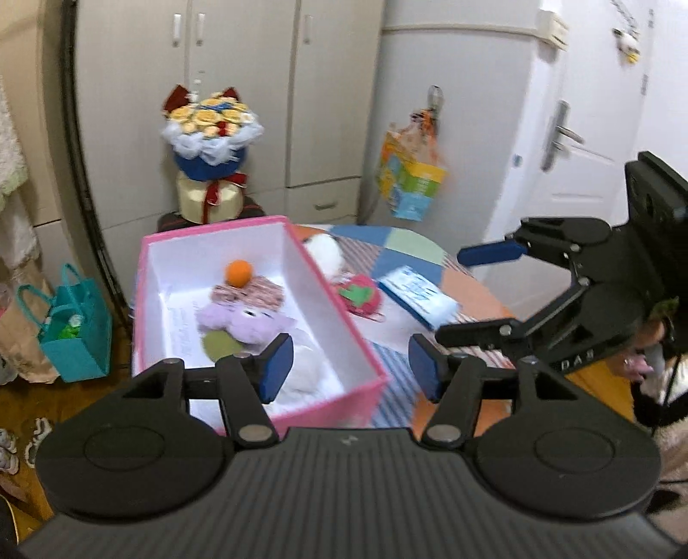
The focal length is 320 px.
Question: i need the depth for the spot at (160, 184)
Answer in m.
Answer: 0.876m

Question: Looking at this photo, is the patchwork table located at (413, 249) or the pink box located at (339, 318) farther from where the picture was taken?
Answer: the patchwork table

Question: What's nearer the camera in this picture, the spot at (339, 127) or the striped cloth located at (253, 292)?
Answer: the striped cloth located at (253, 292)

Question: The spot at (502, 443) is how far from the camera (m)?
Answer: 0.052m

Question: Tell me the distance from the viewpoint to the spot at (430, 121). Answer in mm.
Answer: 884mm

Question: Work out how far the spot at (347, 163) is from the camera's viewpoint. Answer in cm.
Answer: 125.2cm

